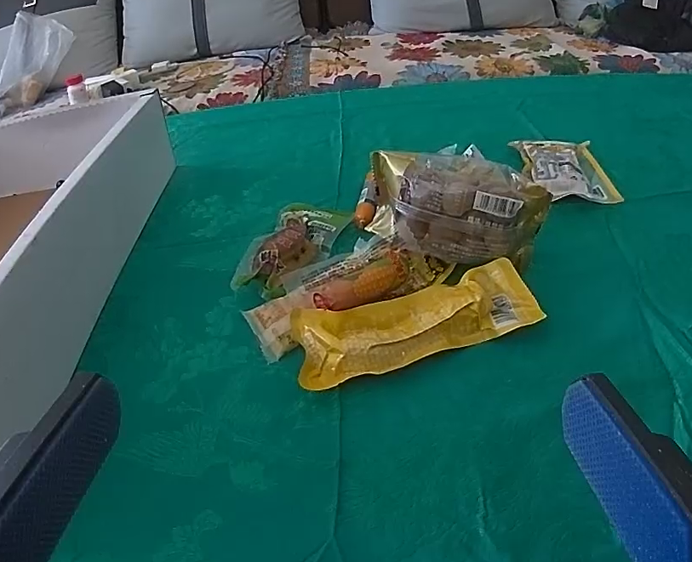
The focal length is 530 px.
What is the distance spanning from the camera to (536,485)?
0.771 ft

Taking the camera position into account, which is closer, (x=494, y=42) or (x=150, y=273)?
(x=150, y=273)

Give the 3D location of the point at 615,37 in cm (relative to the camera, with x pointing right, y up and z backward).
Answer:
(72.1, 62.4, -114.2)

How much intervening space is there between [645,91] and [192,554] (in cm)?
79.9

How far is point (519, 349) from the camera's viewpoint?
1.025ft

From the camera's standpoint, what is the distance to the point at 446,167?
1.141ft

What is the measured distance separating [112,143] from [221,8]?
108.8 centimetres

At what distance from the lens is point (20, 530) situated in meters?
0.065

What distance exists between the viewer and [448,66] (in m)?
1.033

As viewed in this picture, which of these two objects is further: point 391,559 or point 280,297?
point 280,297

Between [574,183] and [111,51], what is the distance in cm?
143.8

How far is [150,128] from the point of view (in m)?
0.496

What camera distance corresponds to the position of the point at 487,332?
0.313 m

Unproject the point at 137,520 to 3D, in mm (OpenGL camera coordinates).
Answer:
(-107, -127, -238)

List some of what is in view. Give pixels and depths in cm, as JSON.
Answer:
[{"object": "yellow corn packet", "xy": [408, 331], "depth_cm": 31.0}, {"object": "green tablecloth", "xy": [417, 492], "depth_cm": 24.3}, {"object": "open grey cardboard box", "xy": [8, 280], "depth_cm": 25.6}, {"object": "green packet", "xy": [285, 250], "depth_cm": 38.8}, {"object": "separate yellow packet", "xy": [566, 169], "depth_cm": 44.4}, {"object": "plastic bag", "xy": [30, 59], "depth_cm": 125.3}]

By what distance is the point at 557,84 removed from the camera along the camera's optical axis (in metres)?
0.701

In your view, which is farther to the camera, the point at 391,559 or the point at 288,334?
the point at 288,334

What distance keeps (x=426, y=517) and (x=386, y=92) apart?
626 millimetres
